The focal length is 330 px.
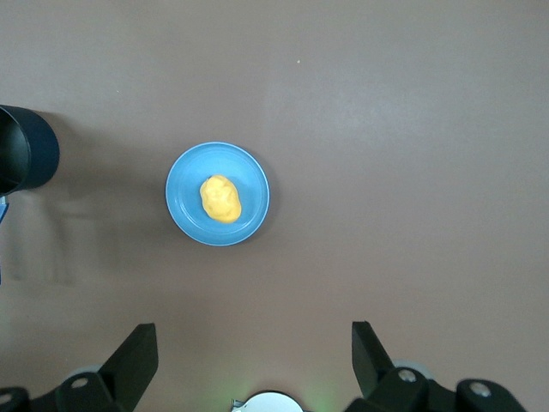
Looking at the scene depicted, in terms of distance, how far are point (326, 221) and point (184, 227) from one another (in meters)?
0.277

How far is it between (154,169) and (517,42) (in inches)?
27.15

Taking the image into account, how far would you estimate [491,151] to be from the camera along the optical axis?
0.600m

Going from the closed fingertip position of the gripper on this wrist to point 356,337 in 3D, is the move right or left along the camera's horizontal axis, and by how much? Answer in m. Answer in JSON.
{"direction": "right", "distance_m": 0.044}

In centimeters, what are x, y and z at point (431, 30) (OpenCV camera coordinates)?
(26.8, -30.7, 57.0)

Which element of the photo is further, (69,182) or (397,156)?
(69,182)

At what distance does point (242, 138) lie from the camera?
62.7cm

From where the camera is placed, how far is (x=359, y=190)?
630mm

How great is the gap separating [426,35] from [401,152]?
20.3cm

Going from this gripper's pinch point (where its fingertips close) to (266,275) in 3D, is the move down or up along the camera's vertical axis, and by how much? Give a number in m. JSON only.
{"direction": "down", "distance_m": 0.078}

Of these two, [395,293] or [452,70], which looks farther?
[395,293]

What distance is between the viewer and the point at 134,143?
25.30 inches

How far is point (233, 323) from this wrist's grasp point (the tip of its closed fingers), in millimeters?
573

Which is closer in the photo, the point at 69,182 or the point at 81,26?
the point at 81,26

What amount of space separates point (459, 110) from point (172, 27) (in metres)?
0.538

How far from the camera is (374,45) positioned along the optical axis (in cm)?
58.1

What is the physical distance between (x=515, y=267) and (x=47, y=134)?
3.065 ft

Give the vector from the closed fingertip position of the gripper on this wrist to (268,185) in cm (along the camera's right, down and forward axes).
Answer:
(-0.4, -10.1, 47.6)

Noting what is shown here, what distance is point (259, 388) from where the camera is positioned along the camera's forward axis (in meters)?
0.726

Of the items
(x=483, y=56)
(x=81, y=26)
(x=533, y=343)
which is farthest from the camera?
(x=533, y=343)

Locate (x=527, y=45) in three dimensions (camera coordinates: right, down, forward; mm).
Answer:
(430, -278, 564)

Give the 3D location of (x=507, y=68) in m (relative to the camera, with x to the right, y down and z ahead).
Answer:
(0.402, -0.242, 0.572)

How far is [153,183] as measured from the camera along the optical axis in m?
0.655

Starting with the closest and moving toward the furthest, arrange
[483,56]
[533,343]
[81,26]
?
[483,56], [81,26], [533,343]

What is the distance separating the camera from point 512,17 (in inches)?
21.97

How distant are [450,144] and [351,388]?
0.540 m

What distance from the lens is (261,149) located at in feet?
2.061
